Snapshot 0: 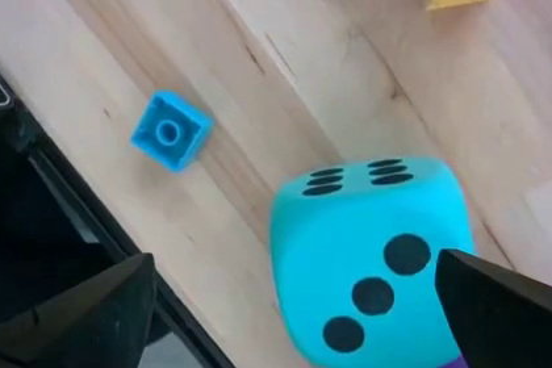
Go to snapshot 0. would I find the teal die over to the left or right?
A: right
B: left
A
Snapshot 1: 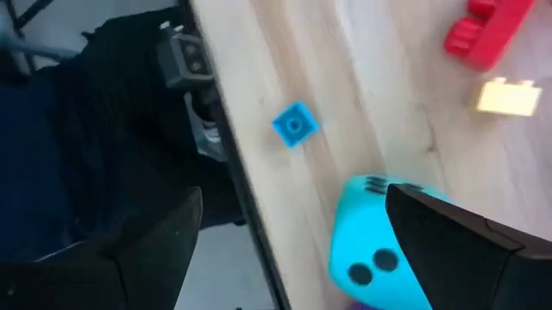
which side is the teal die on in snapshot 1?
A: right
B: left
A
